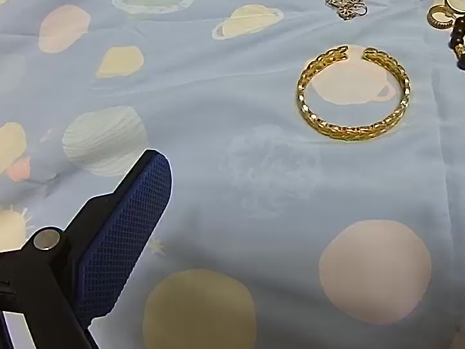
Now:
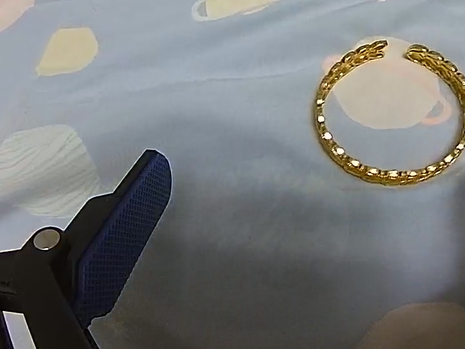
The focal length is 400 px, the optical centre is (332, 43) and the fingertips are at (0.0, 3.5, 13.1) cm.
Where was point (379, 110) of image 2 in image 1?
[344, 92]
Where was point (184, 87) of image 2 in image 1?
[208, 82]
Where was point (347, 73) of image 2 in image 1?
[321, 69]
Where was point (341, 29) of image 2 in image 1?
[318, 41]
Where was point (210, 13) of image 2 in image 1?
[225, 34]
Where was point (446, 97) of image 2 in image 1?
[391, 83]
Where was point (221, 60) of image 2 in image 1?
[234, 64]
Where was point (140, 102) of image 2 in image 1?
[177, 93]
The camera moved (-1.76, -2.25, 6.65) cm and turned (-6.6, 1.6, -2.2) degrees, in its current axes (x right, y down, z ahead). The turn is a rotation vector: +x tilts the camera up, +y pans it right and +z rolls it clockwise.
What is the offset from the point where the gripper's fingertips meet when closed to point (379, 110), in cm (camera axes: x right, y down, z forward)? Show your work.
Same point in image 1: (344, 92)
Lens distortion: small
Without the rotation = (344, 92) rotated by (6.6, -1.6, 2.2) degrees = (332, 46)
Shift in y = 46 − 110 = -64 px
Pixels from centre = 46 − 43 = 3 px
Depth = (focal length × move down − pixels from centre × move ahead) ÷ shift = (400 × (-2.25) − 3 × 6.65) ÷ (-64) = (-900 − 19.95) ÷ (-64) = -919.95 ÷ (-64) = 14.4 cm
Right of the camera = (x − centre x) × depth ÷ focal length = (379 − 332) × 14.4 ÷ 400 = 1.7 cm
Down from the camera = (y − centre y) × depth ÷ focal length = (110 − 43) × 14.4 ÷ 400 = 2.4 cm
From the fingertips = (right, down, depth) − fingertips = (1.7, 2.4, 14.4) − (0.0, 3.5, 13.1) = (1.7, -1.1, 1.3) cm
Between the fingers? no
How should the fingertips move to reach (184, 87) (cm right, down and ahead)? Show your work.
Same point in image 1: (208, 82)
Lens distortion: small
Without the rotation = (208, 82) rotated by (6.6, -1.6, 2.2) degrees = (196, 31)
Shift in y = 31 − 87 = -56 px
Pixels from centre = 31 − 43 = -12 px
Depth = (focal length × move down − pixels from centre × move ahead) ÷ shift = (400 × (-2.25) − (-12) × 6.65) ÷ (-56) = (-900 − (-79.8)) ÷ (-56) = -820.2 ÷ (-56) = 14.6 cm
Right of the camera ≈ -5.7 cm
Down from the camera ≈ 1.7 cm
From the fingertips = (right, down, depth) − fingertips = (-5.7, 1.7, 14.6) − (0.0, 3.5, 13.1) = (-5.7, -1.8, 1.5) cm
Between the fingers? no
